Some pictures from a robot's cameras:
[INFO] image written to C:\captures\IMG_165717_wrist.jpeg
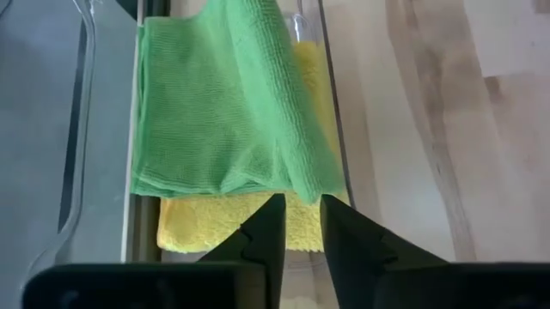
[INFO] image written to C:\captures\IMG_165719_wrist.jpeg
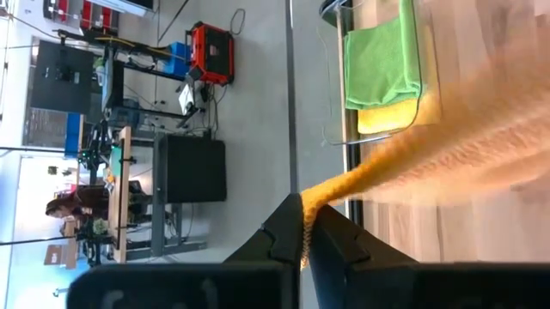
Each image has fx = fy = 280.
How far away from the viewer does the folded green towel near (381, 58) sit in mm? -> 491 millimetres
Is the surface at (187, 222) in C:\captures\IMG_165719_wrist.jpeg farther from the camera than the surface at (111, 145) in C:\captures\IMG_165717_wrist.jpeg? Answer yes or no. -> yes
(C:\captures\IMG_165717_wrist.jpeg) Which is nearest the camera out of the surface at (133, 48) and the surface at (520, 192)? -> the surface at (520, 192)
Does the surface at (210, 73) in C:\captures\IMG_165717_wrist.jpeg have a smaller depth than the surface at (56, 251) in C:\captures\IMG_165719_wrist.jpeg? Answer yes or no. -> yes
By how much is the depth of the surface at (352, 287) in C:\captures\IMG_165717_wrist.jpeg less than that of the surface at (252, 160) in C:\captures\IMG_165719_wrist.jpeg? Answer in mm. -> 2318 millimetres
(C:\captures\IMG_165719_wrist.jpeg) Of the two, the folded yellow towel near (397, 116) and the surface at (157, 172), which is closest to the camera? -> the folded yellow towel near (397, 116)
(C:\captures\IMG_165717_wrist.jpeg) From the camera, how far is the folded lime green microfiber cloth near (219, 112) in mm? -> 221 millimetres
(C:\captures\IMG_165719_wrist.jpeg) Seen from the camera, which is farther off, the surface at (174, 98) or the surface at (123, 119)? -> the surface at (174, 98)
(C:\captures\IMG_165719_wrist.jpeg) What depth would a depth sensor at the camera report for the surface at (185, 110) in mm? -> 3301 millimetres
